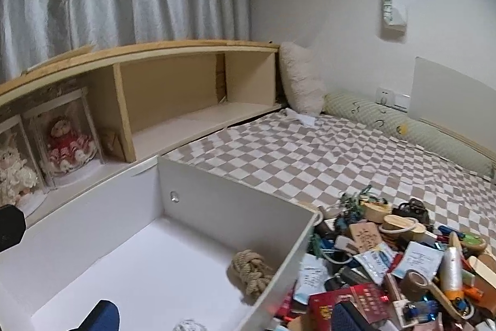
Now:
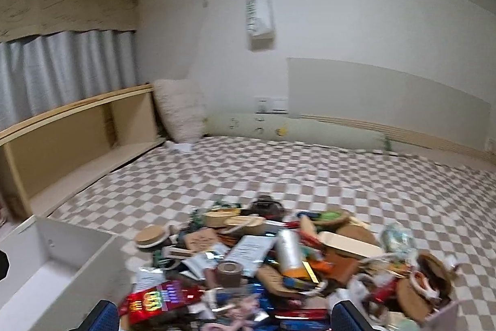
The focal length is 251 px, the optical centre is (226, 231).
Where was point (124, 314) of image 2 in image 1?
[291, 316]
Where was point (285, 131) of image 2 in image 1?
[405, 131]
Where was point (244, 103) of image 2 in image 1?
[365, 90]
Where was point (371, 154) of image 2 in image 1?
[481, 179]
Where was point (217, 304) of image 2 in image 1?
[404, 318]
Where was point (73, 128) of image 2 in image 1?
[182, 71]
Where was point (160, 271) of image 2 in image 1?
[323, 262]
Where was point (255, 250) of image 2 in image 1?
[427, 261]
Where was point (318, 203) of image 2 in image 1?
[452, 220]
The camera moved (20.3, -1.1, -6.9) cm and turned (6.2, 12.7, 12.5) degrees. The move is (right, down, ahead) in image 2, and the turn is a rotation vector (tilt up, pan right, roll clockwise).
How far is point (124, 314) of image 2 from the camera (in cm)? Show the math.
Match in image 1: (291, 316)
Lens distortion: too large to triangulate
Estimated depth ≈ 36.2 cm
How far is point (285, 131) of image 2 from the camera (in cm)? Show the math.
Match in image 1: (405, 131)
Lens distortion: too large to triangulate
Estimated depth ≈ 106.8 cm
